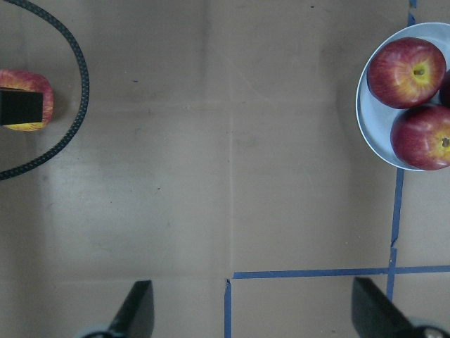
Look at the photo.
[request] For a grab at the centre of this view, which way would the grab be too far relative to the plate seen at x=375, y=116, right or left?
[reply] left
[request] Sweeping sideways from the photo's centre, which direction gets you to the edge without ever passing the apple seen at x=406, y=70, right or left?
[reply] left
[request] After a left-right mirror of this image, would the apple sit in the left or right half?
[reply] left
